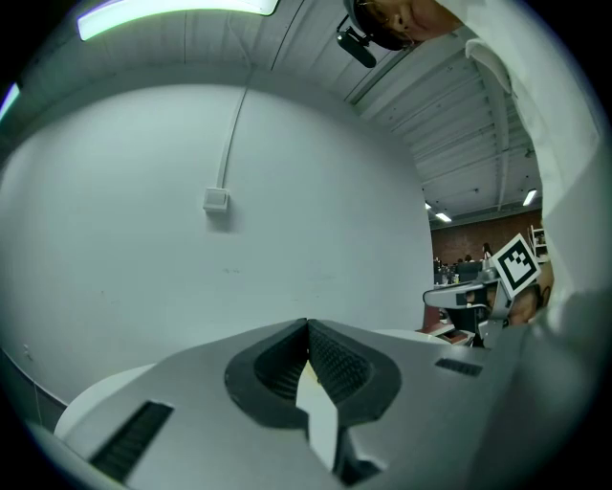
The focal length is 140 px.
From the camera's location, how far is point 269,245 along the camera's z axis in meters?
0.612

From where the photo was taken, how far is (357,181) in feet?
2.971

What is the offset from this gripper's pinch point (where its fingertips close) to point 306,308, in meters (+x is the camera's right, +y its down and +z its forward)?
(-0.007, 0.241, 0.539)

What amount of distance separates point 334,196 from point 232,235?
576 mm

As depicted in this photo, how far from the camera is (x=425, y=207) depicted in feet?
4.653

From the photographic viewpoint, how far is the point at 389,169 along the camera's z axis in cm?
113.9

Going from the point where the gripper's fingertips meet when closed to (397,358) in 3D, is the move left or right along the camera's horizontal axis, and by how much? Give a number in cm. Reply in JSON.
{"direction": "right", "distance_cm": 3.3}

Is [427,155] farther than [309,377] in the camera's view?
Yes

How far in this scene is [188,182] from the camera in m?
0.485

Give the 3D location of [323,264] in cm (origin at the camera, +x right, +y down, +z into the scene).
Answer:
(8.7, 9.2, 71.5)

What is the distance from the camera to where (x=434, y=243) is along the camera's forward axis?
172.25 inches

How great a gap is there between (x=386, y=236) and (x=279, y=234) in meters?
0.779

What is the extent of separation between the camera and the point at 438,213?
10.690 feet

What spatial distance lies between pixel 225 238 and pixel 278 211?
10.30 inches

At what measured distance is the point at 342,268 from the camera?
2.501 feet

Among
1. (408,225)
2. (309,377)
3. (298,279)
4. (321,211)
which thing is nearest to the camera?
(309,377)

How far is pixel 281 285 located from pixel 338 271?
1.014ft

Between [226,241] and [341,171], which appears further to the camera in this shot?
[341,171]

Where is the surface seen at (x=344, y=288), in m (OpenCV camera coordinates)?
(0.210, 0.231, 0.755)

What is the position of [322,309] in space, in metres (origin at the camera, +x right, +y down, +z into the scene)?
(0.082, 0.317, 0.684)

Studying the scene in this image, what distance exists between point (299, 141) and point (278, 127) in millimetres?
148

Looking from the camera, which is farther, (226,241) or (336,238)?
(336,238)

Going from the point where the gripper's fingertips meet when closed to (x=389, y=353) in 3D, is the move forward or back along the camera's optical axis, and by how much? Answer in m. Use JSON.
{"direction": "back", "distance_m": 0.056}

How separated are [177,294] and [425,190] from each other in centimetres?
427.3

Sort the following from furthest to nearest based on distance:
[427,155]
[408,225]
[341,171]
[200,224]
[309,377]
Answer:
[427,155] > [408,225] > [341,171] > [200,224] > [309,377]

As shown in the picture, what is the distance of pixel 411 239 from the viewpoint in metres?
1.144

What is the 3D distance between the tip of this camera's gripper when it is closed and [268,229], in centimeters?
55.2
